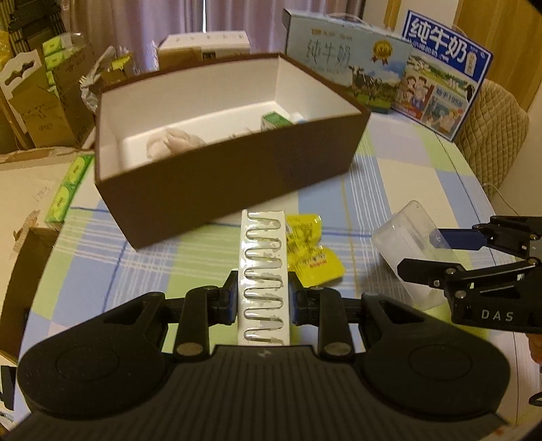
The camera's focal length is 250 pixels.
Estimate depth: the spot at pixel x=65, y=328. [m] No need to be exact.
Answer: 0.20 m
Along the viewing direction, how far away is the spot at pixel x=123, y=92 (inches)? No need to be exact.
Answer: 13 in
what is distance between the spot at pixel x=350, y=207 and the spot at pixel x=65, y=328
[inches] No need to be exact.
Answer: 16 in
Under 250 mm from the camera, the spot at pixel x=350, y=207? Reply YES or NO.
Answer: NO
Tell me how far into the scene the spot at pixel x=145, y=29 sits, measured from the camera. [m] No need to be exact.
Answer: 1.06 m
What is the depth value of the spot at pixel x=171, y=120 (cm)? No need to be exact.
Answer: 43 cm
